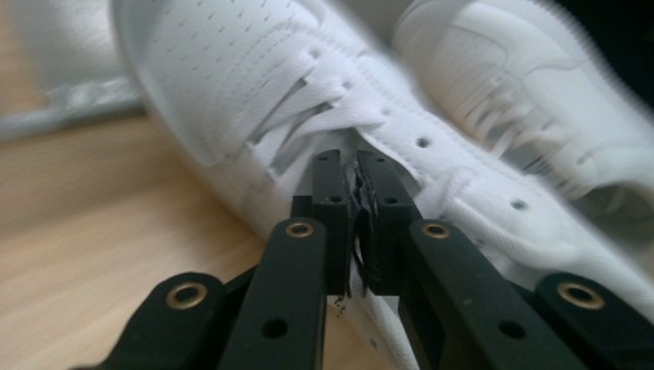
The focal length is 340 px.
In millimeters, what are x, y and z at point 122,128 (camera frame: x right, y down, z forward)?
(-118, -33, 192)

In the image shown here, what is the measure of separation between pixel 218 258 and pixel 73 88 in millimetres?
131

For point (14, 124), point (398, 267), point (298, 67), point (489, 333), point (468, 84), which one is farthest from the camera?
point (468, 84)

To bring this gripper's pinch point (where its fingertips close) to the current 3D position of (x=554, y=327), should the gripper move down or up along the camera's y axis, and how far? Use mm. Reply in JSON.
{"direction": "down", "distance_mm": 23}

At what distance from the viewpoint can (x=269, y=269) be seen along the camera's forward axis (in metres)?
0.064

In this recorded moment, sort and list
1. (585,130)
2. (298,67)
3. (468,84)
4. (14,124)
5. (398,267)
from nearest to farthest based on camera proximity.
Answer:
1. (398,267)
2. (298,67)
3. (14,124)
4. (585,130)
5. (468,84)

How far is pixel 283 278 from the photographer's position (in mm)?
62

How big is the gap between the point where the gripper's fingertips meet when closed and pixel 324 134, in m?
0.028

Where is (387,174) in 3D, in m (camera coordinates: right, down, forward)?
(0.018, -0.003, 0.098)

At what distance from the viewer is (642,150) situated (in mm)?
227

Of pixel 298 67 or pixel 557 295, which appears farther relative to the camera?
pixel 298 67

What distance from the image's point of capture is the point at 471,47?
10.03 inches

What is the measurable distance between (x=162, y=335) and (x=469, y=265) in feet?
0.183

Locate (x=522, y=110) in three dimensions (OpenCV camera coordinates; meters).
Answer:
(0.142, -0.055, 0.242)

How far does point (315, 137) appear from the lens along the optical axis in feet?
0.418

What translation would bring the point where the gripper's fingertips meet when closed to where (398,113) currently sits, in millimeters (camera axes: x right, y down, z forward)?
(17, -29, 13)

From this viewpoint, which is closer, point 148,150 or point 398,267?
point 398,267

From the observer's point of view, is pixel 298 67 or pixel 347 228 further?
pixel 298 67

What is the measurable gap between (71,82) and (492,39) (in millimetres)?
282

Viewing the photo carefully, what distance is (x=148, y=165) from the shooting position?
0.612 feet

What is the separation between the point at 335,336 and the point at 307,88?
12.5 cm

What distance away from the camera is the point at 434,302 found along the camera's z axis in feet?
0.208

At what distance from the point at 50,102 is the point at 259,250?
0.460ft

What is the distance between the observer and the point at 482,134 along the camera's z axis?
0.881ft

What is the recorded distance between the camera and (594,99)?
0.241 metres

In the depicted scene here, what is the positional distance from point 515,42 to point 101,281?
0.298 metres

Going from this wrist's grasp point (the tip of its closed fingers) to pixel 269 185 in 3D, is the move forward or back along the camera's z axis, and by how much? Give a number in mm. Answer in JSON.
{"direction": "forward", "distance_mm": 23}
